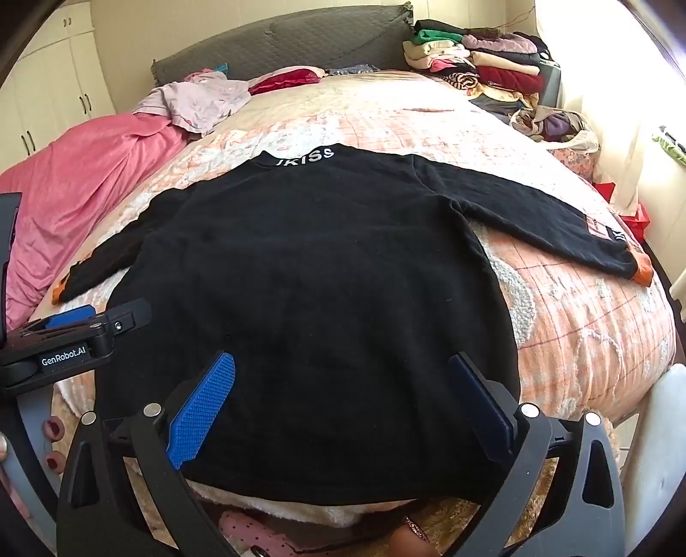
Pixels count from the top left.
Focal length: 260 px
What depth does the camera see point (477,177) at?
It's 316 mm away.
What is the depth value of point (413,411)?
It's roughly 158 mm from the lens.
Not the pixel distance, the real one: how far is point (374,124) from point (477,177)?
I get 321 mm.
